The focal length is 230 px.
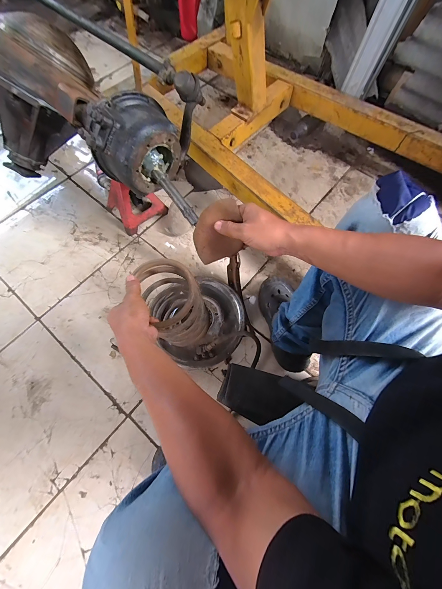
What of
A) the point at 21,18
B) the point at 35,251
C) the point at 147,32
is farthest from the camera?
the point at 147,32

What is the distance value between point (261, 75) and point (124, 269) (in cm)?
76.2

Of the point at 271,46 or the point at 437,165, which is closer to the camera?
the point at 437,165

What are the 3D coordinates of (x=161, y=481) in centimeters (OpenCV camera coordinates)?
(-6.1, 19.2, 24.1)

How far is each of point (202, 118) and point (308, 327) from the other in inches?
42.13

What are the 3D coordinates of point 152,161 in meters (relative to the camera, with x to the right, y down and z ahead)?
(-0.157, -0.303, 0.536)

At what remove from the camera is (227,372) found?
51.2cm

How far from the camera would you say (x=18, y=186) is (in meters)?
0.89

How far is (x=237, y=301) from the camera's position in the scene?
703mm

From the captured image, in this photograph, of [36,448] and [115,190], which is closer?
[36,448]

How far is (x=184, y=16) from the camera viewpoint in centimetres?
115.4

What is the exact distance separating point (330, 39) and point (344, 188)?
0.71 m

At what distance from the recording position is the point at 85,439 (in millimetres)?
607

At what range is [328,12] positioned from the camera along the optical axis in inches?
37.77

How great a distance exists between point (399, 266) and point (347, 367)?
0.17 metres

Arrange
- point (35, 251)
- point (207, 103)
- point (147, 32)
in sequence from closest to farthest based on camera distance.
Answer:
point (35, 251), point (207, 103), point (147, 32)

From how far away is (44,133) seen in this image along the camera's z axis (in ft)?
2.19

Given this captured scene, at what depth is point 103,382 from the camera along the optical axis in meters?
0.66

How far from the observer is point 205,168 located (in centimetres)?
81.8

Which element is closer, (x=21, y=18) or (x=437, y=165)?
(x=21, y=18)

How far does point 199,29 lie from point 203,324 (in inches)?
58.41

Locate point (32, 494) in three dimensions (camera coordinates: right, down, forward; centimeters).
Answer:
(-45.2, 47.8, 56.2)

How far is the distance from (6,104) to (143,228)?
0.44m
